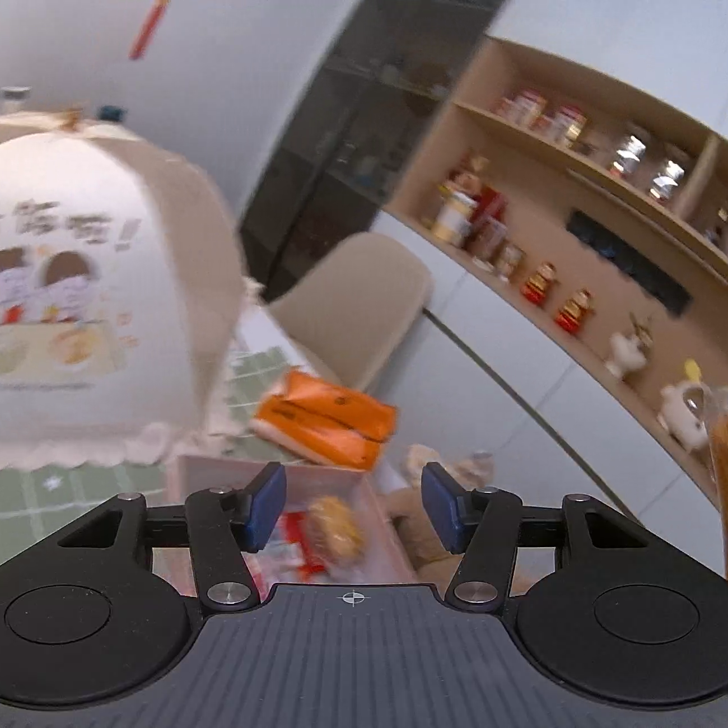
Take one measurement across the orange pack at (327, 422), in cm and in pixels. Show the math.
Real span ≈ 14.1 cm
Edges: (270, 396), (382, 447)
Span in the image = √((382 − 270)² + (447 − 396)²) = 123 px
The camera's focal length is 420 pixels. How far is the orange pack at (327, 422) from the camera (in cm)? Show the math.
Distance = focal length × real span ÷ span in the image = 420 × 14.1 ÷ 123 = 48.1 cm
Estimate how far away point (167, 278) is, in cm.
38.8
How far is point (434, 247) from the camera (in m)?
1.28
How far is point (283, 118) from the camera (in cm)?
178.8
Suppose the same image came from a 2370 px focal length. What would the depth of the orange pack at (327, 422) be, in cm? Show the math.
Distance = focal length × real span ÷ span in the image = 2370 × 14.1 ÷ 123 = 271.7 cm
